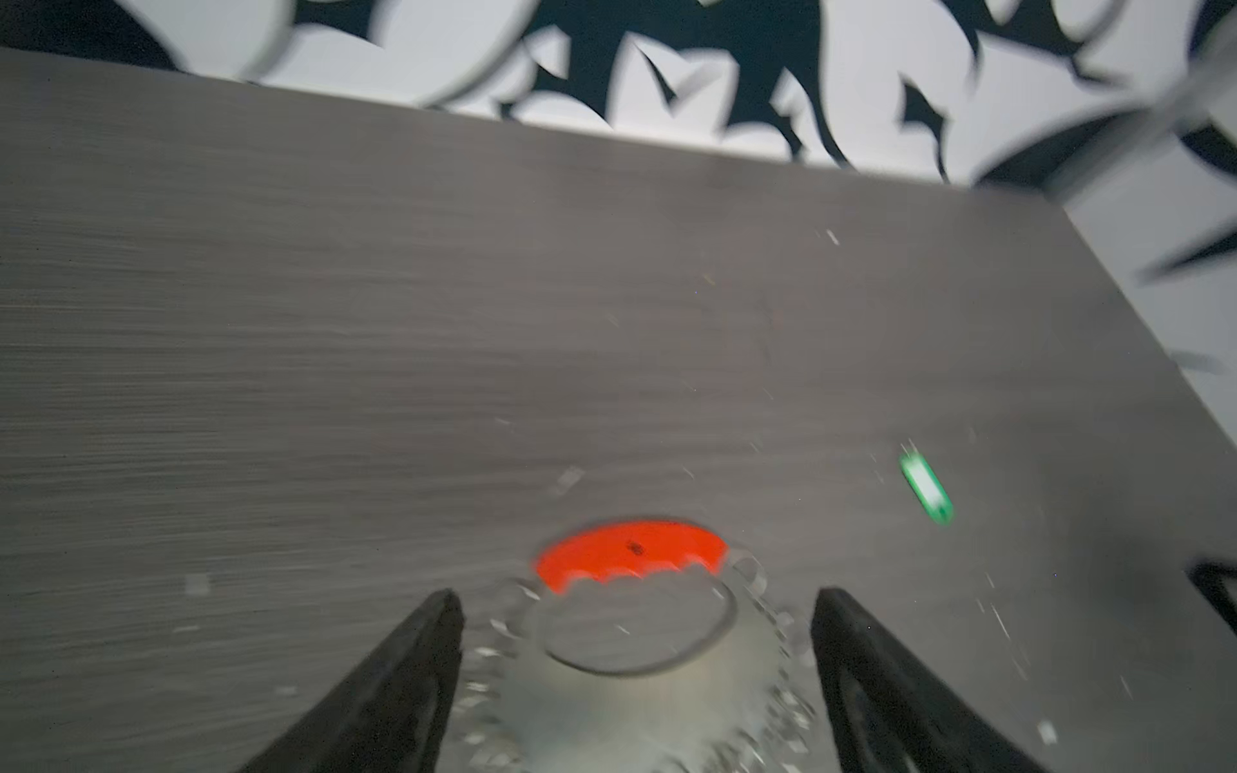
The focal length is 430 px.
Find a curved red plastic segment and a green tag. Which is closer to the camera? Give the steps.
Curved red plastic segment: pixel (642, 549), depth ≈ 27.0 cm
Green tag: pixel (921, 478), depth ≈ 33.4 cm
Compare the depths: 27.0 < 33.4
Closer: curved red plastic segment
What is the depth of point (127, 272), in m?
0.279
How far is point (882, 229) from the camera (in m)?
0.482
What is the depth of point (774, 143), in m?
0.519
